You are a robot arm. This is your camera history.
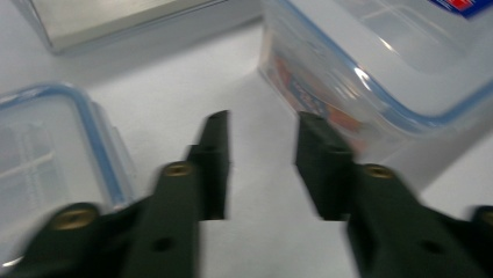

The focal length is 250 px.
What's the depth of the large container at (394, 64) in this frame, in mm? 139 millimeters
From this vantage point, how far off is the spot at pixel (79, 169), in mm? 148 millimeters
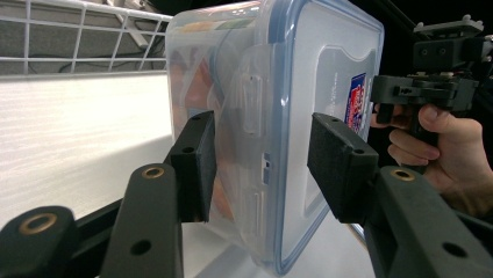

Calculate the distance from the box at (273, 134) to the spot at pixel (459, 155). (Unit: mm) 246 millimeters
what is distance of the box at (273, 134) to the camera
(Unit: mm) 109 millimeters
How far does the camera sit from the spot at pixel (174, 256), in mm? 49 millimeters
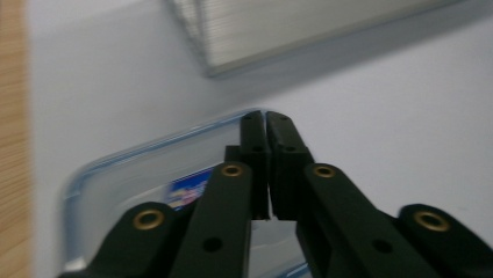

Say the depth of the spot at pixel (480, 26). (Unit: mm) 288 millimeters
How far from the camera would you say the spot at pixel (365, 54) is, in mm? 256 millimeters
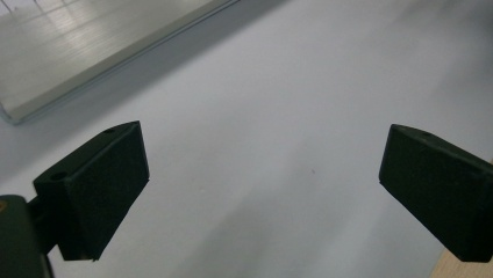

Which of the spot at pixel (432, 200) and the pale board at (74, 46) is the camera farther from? the pale board at (74, 46)
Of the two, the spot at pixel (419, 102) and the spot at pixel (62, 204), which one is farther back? the spot at pixel (419, 102)
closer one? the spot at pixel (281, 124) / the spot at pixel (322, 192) the spot at pixel (322, 192)
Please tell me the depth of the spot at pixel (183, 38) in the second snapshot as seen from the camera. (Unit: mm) 141 millimeters
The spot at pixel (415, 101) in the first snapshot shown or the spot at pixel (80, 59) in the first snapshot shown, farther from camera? the spot at pixel (80, 59) in the first snapshot shown
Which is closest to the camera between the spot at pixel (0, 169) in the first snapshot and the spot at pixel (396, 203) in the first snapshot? the spot at pixel (396, 203) in the first snapshot
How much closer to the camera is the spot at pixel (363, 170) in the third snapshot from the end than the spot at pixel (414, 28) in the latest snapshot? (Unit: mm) 171 millimeters
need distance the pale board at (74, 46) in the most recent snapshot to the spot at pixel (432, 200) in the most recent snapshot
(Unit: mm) 286 millimeters
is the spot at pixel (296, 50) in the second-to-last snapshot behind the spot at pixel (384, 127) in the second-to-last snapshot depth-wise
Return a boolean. true
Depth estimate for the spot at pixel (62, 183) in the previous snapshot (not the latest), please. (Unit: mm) 172 millimeters
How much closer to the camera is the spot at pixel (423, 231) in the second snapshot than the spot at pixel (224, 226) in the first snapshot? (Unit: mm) 86 millimeters
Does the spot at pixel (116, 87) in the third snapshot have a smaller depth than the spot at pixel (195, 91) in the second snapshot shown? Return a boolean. false
